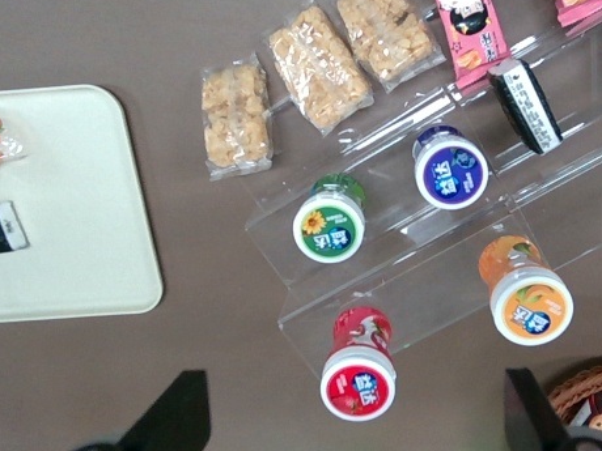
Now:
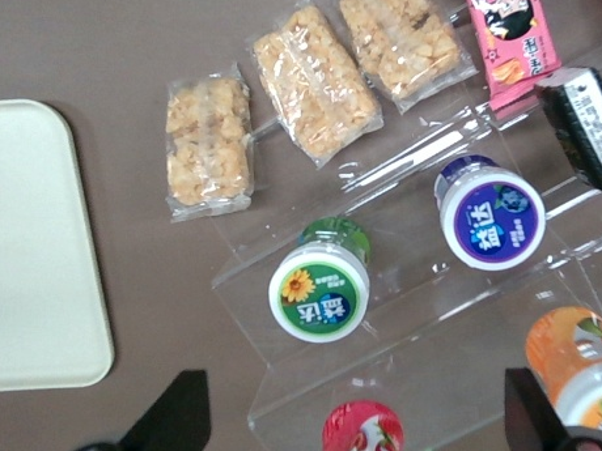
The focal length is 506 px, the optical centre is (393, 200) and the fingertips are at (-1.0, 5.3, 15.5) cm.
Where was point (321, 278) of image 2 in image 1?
[330, 216]
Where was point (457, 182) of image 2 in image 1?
[427, 146]
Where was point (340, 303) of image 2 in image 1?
[344, 234]
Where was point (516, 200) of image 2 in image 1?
[466, 159]
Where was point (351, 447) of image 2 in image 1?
[354, 334]
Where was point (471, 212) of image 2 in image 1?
[435, 168]
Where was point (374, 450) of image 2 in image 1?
[370, 335]
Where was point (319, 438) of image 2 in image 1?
[331, 333]
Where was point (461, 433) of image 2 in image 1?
[432, 330]
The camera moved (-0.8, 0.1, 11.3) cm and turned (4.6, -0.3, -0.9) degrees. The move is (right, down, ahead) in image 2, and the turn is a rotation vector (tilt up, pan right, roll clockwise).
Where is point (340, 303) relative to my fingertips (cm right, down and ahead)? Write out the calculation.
In image 1: (344, 234)
Lens distortion: small
With the camera's turn undone = (344, 234) rotated by (-4.6, 0.3, 0.9) degrees = (345, 274)
Parallax in y = 274 - 303 = -29 px
Pixels from centre = 274 - 200 = 74 px
Depth = (focal length * move down - pixels from centre * move ahead) / parallax = (506 * 0.1 - 74 * 11.3) / (-29) = (50.6 - 836.2) / (-29) = -785.6 / (-29) = 27.1 cm
Right of the camera = (x - centre x) * depth / focal length = (340 - 393) * 27.1 / 506 = -2.8 cm
Down from the camera = (y - centre y) * depth / focal length = (303 - 200) * 27.1 / 506 = 5.5 cm
Offset = (right, down, depth) - fingertips = (-2.8, 5.5, 27.1) - (-1.0, 5.3, 15.5) = (-1.8, 0.2, 11.6) cm
Would the fingertips close on that exact spot? no
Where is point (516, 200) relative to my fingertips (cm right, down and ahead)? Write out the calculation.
In image 1: (466, 159)
Lens distortion: small
With the camera's turn undone = (466, 159) rotated by (-4.6, 0.3, 0.9) degrees = (469, 201)
Parallax in x = 469 - 516 = -47 px
Pixels from centre = 469 - 393 = 76 px
Depth = (focal length * move right - pixels from centre * move ahead) / parallax = (506 * (-0.8) - 76 * 11.3) / (-47) = (-404.8 - 858.8) / (-47) = -1263.6 / (-47) = 26.9 cm
Right of the camera = (x - centre x) * depth / focal length = (516 - 393) * 26.9 / 506 = 6.5 cm
Down from the camera = (y - centre y) * depth / focal length = (200 - 200) * 26.9 / 506 = 0.0 cm
Offset = (right, down, depth) - fingertips = (6.5, 0.0, 26.9) - (-1.0, 5.3, 15.5) = (7.5, -5.3, 11.4) cm
Would the fingertips close on that exact spot? no
